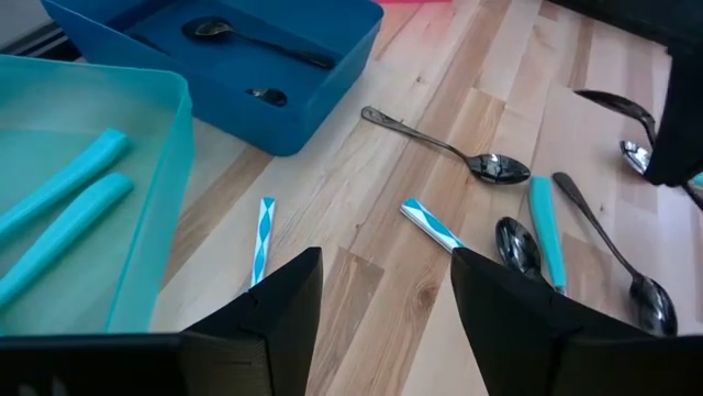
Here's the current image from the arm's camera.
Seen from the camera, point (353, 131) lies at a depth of 0.351 m.
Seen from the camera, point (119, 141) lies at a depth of 0.285 m.
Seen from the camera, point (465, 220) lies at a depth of 0.314 m.
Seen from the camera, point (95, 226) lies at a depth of 0.258 m.
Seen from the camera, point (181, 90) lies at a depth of 0.268 m.
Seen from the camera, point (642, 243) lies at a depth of 0.329 m.
